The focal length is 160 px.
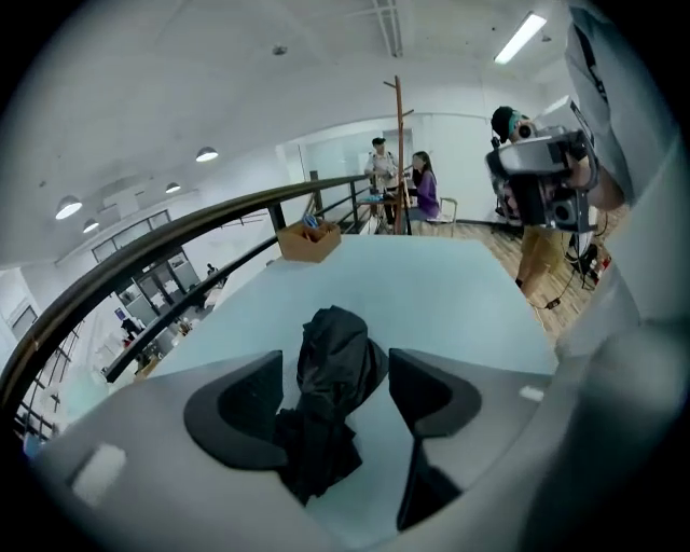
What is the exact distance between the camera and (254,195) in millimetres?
610

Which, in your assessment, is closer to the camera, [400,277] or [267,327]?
[267,327]

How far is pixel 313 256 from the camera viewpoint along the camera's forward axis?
1.788ft

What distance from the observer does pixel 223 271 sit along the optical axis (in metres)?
0.55

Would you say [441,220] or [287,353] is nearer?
[287,353]

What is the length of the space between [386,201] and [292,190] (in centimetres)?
108.5

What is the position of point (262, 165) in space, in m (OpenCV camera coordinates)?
(-2.204, -2.994, 3.835)

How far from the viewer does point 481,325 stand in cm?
25.2

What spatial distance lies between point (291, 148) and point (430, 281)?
5307 millimetres

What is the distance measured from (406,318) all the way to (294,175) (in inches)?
205.75

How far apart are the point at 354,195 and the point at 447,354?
2018 mm

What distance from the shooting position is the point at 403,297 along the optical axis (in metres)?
0.36

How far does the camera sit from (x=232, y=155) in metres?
3.57

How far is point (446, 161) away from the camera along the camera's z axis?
2634 mm

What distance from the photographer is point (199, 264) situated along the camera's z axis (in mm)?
5947

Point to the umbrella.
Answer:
(335, 357)

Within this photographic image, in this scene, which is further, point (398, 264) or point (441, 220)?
point (441, 220)

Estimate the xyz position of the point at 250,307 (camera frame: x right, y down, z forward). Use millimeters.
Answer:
(-248, 99, 409)
